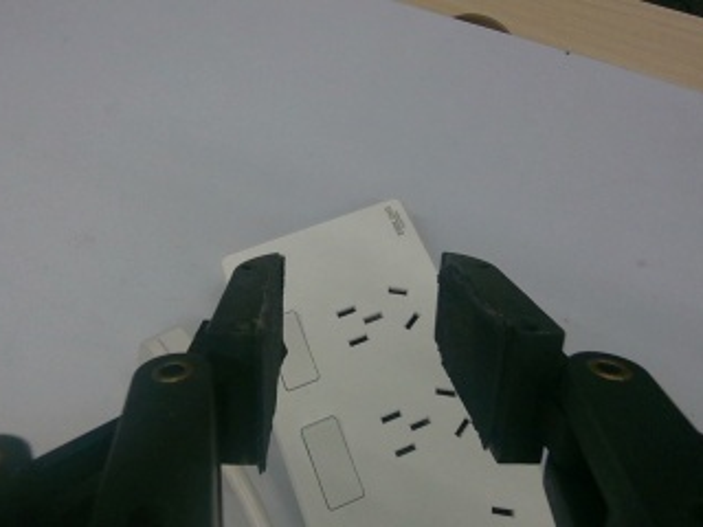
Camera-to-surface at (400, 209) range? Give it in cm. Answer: 21.5 centimeters
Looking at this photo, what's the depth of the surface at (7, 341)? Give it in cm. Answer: 20.2 centimeters
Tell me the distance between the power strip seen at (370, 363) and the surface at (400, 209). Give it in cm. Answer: 7.1 centimeters
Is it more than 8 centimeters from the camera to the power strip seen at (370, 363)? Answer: yes
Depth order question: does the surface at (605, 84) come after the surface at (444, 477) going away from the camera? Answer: yes
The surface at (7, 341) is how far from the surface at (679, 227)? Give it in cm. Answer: 32.8 centimeters
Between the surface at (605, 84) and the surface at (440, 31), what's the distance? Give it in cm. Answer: 10.0 centimeters
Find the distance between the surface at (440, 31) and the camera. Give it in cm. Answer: 29.6 centimeters
